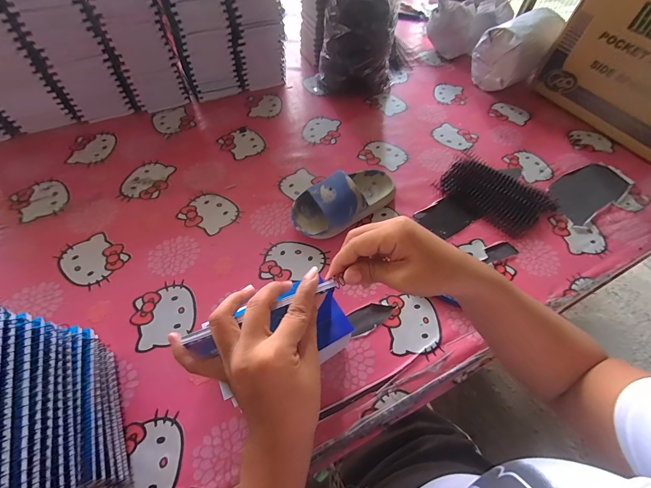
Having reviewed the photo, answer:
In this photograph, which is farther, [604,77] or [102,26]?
[604,77]

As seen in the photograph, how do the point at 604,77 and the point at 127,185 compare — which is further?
the point at 604,77

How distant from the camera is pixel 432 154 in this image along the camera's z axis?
1.878 ft

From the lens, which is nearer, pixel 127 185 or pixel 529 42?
pixel 127 185

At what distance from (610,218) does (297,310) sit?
1.795ft

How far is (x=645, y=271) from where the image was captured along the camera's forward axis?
145.1 cm

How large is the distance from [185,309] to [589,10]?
84.6cm

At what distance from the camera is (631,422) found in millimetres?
222

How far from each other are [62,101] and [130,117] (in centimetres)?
10.1

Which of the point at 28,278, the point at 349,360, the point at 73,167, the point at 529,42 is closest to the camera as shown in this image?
the point at 349,360

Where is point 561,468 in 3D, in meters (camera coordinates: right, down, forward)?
(0.164, 0.156, 0.218)

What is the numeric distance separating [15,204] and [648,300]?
2107mm

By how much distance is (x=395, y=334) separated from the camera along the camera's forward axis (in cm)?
38.9

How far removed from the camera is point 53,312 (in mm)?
388

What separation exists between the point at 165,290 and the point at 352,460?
0.34 metres

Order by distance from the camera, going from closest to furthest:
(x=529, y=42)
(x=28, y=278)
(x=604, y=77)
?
(x=28, y=278)
(x=604, y=77)
(x=529, y=42)

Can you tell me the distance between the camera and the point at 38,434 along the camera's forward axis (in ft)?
0.71

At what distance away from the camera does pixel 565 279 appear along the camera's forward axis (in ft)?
1.44

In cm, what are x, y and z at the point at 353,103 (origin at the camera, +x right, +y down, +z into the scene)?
(5.9, -29.6, 66.1)

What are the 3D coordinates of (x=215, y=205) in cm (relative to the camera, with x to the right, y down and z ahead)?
(-17.1, -6.1, 49.3)

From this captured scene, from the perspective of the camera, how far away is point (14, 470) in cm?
19.2

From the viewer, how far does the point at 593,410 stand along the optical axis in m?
0.29

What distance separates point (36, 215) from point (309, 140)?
44.3cm
